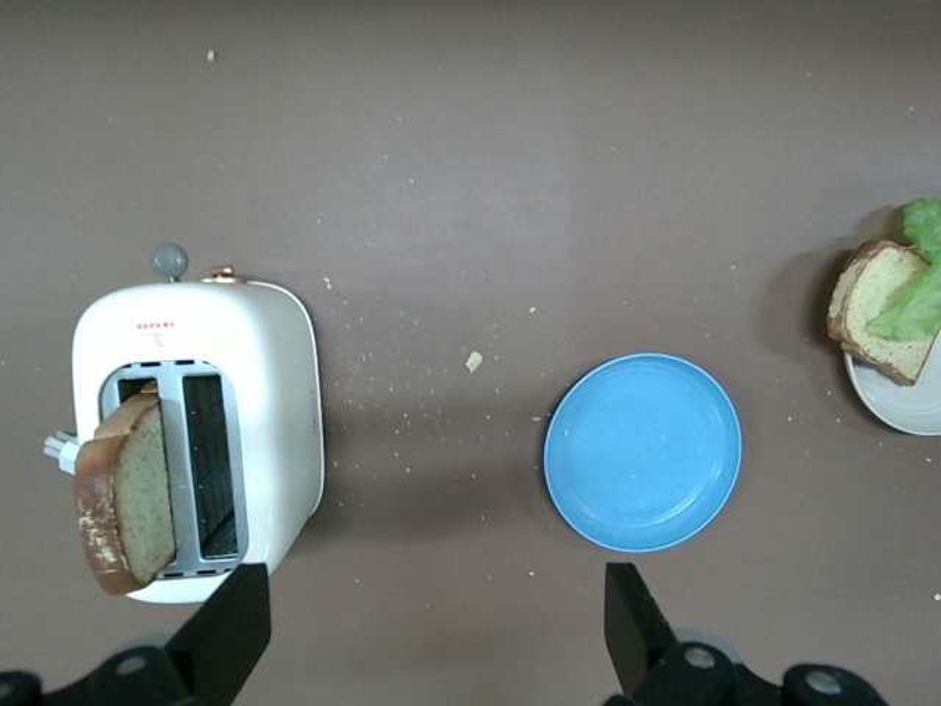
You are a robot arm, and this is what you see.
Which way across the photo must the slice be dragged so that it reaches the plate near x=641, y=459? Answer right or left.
Right
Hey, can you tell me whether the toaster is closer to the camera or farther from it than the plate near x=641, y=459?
Closer
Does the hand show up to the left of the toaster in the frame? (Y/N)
N
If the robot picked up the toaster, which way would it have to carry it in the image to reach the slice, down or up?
Down
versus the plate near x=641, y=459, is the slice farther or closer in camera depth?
Closer
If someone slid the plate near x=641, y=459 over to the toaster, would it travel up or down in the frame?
Up
